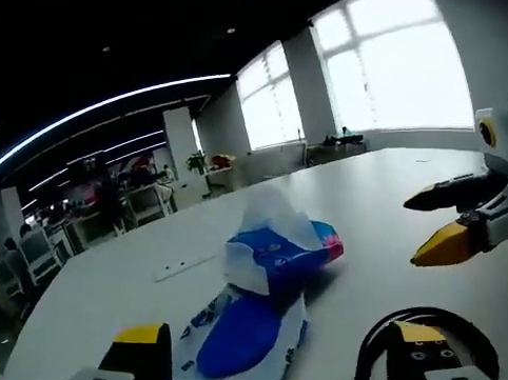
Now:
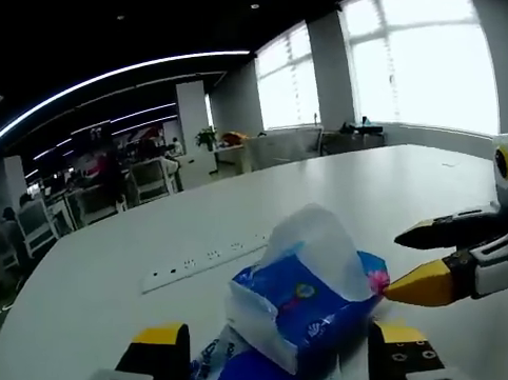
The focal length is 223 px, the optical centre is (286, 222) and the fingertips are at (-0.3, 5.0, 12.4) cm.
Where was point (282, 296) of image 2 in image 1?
[259, 245]
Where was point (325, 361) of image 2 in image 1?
[293, 295]
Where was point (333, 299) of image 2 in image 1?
[293, 249]
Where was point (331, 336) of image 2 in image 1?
[293, 269]
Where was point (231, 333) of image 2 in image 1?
[229, 288]
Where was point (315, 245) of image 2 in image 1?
[280, 218]
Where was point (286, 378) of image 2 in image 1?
[265, 307]
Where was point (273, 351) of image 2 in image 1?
[253, 284]
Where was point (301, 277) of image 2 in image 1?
[271, 239]
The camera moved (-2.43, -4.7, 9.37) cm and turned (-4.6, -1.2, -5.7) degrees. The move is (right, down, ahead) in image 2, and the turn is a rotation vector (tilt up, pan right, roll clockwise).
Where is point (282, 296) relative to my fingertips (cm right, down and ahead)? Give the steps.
Match in image 1: (259, 245)
Lens distortion: small
Without the rotation = (259, 245) rotated by (4.6, 1.2, 5.7) degrees = (263, 224)
Disparity in y = 224 - 296 = -72 px
Pixels from centre = 224 - 222 = 2 px
Depth = (focal length * move down - pixels from centre * move ahead) / disparity = (223 * (-4.7) - 2 * 9.37) / (-72) = (-1048.1 - 18.74) / (-72) = -1066.84 / (-72) = 14.8 cm
Right of the camera ≈ -0.3 cm
Down from the camera ≈ 5.2 cm
From the fingertips = (right, down, depth) - fingertips = (-0.3, 5.2, 14.8) - (-0.3, 5.0, 12.4) = (0.0, 0.2, 2.4) cm
Is that point where the fingertips would close? no
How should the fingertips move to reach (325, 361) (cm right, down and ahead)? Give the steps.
Match in image 1: (293, 295)
Lens distortion: too large to triangulate
Depth ≈ 14.9 cm
Right of the camera ≈ 3.1 cm
Down from the camera ≈ 11.0 cm
From the fingertips = (right, down, depth) - fingertips = (3.1, 11.0, 14.9) - (-0.3, 5.0, 12.4) = (3.4, 6.0, 2.5) cm
Is that point where the fingertips would close? no
